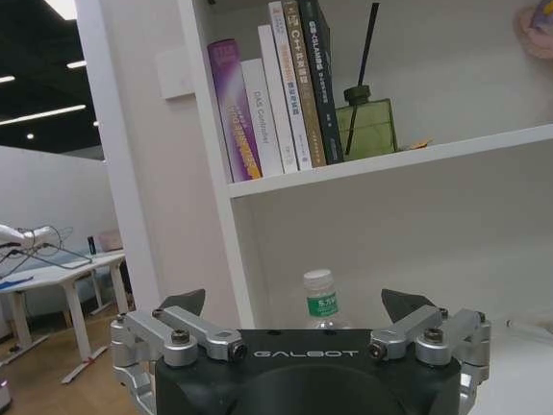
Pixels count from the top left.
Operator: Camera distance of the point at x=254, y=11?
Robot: Approx. 69.8 cm.
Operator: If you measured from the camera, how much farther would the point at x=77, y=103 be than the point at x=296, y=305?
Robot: Approx. 494.0 cm.
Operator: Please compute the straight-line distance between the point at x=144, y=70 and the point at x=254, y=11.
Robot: Approx. 23.6 cm.
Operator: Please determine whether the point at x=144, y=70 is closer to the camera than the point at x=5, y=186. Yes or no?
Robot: Yes.
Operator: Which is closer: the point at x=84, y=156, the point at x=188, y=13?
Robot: The point at x=188, y=13.
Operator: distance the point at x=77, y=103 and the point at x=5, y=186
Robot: Approx. 226.8 cm.
